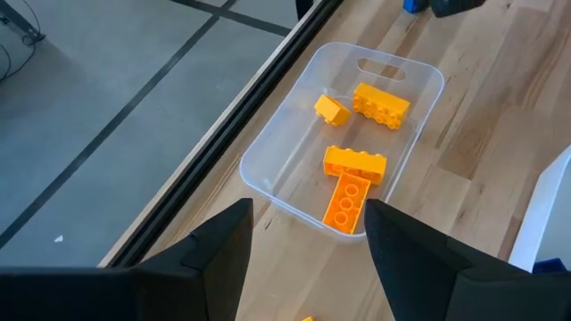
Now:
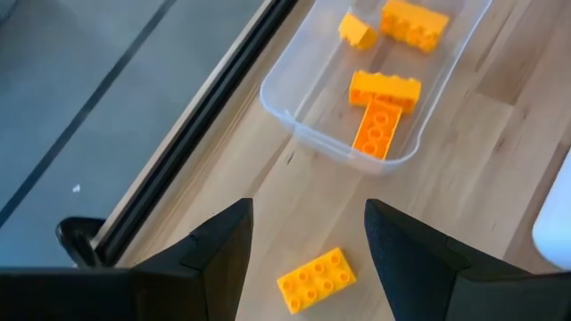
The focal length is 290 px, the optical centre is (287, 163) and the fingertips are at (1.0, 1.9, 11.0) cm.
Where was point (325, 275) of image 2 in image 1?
out of view
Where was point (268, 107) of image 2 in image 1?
[246, 180]
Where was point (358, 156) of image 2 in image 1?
[328, 229]
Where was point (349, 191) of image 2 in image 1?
[322, 259]
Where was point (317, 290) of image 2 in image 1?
out of view
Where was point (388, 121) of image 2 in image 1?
[358, 193]
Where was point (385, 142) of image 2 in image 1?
[355, 212]
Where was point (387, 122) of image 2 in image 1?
[357, 193]
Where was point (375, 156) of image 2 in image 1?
[344, 229]
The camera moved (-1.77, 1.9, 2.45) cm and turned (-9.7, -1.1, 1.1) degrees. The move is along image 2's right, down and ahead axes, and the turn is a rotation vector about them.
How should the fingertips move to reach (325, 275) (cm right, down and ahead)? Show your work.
Same point in image 1: out of view, so can't triangulate
Depth by eye ≈ 25.5 cm
Right of the camera ≈ 3.3 cm
Down from the camera ≈ 10.0 cm
Offset = (right, down, depth) − fingertips = (3.3, 10.0, 25.5) − (1.0, 1.9, 11.0) = (2.3, 8.1, 14.5) cm
If I closed now, would that point be between the fingertips? no
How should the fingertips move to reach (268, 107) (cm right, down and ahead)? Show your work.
Same point in image 1: (246, 180)
Lens distortion: small
Corrected for the turn = (246, 180) rotated by (9.7, 1.1, -1.1) degrees = (251, 132)
Shift in y = 132 − 107 = 25 px
Pixels from centre = 132 − 163 = -31 px
Depth = (focal length × move down − pixels from centre × move ahead) ÷ shift = (290 × 1.9 − (-31) × 2.45) ÷ 25 = (551 − (-75.95)) ÷ 25 = 626.95 ÷ 25 = 25.1 cm
Right of the camera = (x − centre x) × depth ÷ focal length = (268 − 287) × 25.1 ÷ 290 = -1.6 cm
Down from the camera = (y − centre y) × depth ÷ focal length = (107 − 163) × 25.1 ÷ 290 = -4.8 cm
Offset = (right, down, depth) − fingertips = (-1.6, -4.8, 25.1) − (1.0, 1.9, 11.0) = (-2.6, -6.7, 14.1) cm
If I closed now, would that point be between the fingertips? no
